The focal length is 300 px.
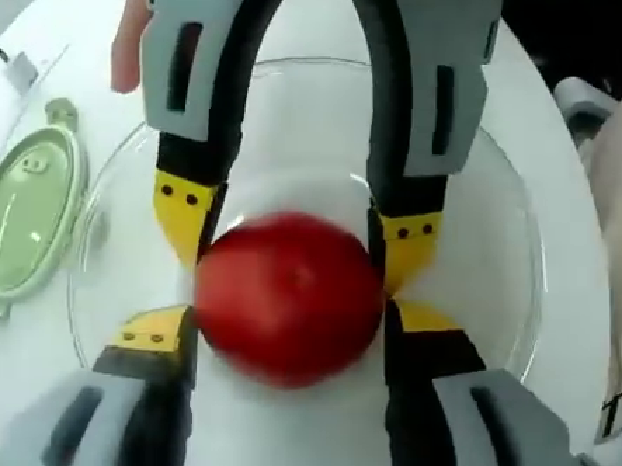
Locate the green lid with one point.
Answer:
(27, 214)

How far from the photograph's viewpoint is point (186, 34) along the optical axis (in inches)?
2.52

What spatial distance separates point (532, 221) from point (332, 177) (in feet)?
0.439

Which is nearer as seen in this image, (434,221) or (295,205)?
(434,221)

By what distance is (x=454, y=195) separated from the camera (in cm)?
15.8

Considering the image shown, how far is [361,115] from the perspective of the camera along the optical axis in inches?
6.98

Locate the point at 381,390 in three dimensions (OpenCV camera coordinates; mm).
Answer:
(35, 78, 128)

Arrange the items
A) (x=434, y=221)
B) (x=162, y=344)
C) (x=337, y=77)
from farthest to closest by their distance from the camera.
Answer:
(x=337, y=77) → (x=434, y=221) → (x=162, y=344)

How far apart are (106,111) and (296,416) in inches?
10.14

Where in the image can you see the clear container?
(500,284)

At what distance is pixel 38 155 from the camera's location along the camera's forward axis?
0.177 m

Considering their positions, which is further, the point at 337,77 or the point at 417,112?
the point at 337,77

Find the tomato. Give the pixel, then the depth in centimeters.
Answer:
(289, 301), 9.1 centimeters

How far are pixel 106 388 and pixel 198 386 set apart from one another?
0.087 metres

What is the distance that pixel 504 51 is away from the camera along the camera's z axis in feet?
0.663

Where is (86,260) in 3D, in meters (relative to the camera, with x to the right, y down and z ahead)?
(-0.141, 0.024, 0.150)

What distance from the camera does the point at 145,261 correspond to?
0.150 metres

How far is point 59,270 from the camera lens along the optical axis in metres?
0.147

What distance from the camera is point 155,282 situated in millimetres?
147

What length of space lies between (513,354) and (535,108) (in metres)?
0.189
